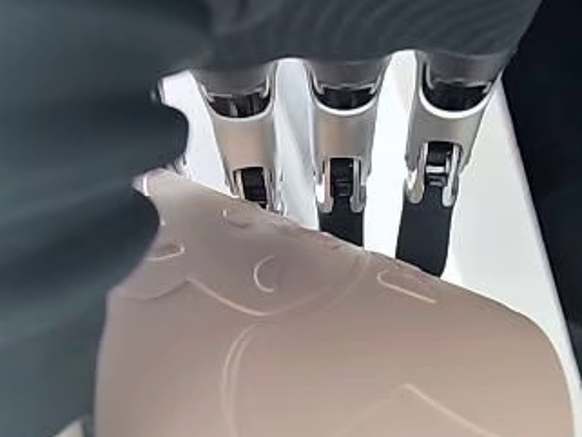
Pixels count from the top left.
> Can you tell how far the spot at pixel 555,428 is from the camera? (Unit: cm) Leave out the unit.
9.4
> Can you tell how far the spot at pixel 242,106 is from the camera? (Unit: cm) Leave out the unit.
13.9
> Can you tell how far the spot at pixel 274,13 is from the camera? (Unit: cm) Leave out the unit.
7.1
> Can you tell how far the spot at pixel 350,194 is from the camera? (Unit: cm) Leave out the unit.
16.3
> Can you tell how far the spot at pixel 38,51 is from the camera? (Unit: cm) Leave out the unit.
4.4
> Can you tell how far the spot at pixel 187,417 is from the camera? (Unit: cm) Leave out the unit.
8.0
